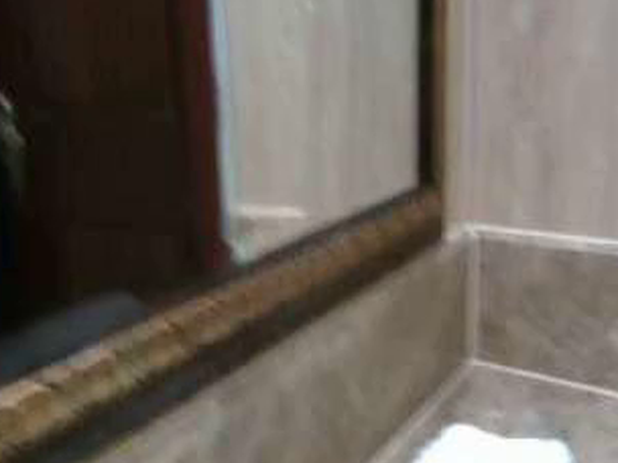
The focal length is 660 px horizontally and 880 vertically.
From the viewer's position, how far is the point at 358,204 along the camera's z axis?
31.93 inches

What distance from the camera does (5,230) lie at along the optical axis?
4.547 feet

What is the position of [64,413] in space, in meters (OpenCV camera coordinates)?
(-0.115, 0.064, 0.309)

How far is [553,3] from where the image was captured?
2.244ft

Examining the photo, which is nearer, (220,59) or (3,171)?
(220,59)

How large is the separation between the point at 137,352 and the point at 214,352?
2.44 inches

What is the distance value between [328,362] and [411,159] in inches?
12.36

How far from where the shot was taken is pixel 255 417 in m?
0.44

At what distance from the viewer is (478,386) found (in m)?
0.70

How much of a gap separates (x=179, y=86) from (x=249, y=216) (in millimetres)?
230

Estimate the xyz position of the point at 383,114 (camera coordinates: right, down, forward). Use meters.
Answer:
(0.088, -0.101, 0.795)

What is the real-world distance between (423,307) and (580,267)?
176 millimetres

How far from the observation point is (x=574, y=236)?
691 millimetres

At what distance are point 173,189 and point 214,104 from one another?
19.2 centimetres

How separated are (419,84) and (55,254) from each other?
90.9 centimetres

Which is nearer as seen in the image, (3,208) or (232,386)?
(232,386)

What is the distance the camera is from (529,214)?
2.359 feet

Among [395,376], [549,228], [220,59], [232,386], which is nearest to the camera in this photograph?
[232,386]

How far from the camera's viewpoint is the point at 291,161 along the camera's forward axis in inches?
34.12

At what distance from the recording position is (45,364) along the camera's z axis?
0.31m

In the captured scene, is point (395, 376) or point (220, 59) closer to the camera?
point (395, 376)

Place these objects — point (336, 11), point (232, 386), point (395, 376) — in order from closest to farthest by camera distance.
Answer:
point (232, 386)
point (395, 376)
point (336, 11)

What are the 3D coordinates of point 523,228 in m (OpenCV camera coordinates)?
(0.235, -0.002, 0.722)
